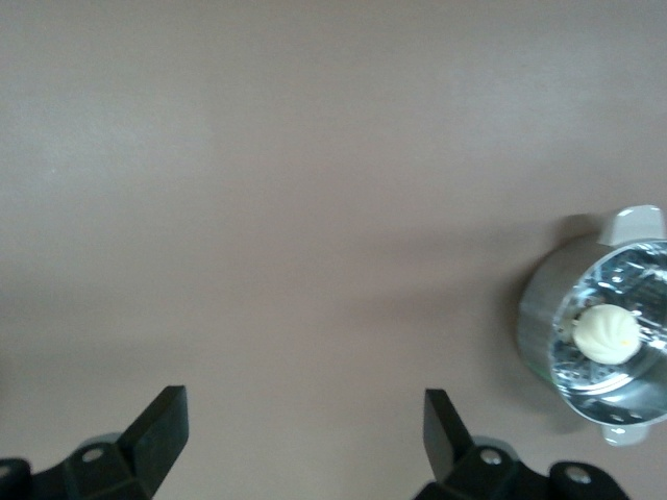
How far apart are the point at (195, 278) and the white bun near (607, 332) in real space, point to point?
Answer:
about 518 millimeters
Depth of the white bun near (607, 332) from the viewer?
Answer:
about 505 millimeters
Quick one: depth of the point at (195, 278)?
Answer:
about 488 millimeters
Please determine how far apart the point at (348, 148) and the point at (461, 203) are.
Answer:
about 158 millimeters
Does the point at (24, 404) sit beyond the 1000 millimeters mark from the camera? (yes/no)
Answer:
no
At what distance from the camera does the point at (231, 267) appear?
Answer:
about 490 millimeters
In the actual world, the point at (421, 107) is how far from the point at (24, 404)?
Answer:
about 609 millimeters
